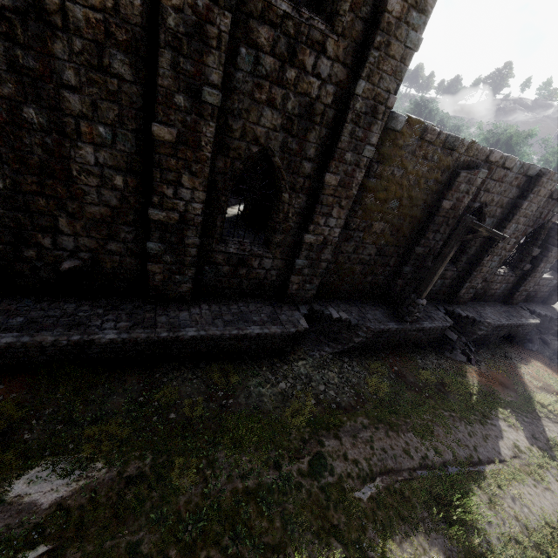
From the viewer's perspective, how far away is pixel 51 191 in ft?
21.6

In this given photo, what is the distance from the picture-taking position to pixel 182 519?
5344 mm

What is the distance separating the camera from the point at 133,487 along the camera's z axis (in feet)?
18.0

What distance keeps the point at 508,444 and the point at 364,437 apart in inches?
226

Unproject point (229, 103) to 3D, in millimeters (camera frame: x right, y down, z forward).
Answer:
(-1179, -4204, 6676)

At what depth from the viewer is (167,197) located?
7.13 meters

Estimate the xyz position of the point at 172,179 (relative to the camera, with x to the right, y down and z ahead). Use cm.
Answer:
(-265, -248, 692)

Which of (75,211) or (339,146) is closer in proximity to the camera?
(75,211)

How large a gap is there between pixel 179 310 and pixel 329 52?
8.11m

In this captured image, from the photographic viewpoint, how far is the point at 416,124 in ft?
28.5

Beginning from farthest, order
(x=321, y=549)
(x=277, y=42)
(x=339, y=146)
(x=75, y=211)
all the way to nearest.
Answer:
(x=339, y=146), (x=75, y=211), (x=277, y=42), (x=321, y=549)

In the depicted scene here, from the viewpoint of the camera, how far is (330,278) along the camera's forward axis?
11.3m

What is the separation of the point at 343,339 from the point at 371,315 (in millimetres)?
1787

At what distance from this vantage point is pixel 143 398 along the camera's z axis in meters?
7.11

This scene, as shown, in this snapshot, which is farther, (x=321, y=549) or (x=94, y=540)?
(x=321, y=549)

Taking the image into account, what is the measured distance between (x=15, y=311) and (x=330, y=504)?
9.02m

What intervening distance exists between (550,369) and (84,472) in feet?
69.0

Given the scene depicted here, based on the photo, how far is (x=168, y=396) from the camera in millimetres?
7293

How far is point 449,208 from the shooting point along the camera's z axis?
10836 mm

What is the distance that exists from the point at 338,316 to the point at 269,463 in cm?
580

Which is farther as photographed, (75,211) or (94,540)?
(75,211)

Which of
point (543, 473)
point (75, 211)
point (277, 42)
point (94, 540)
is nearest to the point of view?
point (94, 540)

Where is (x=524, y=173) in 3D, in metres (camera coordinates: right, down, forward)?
(10.18, -4.36, 11.57)
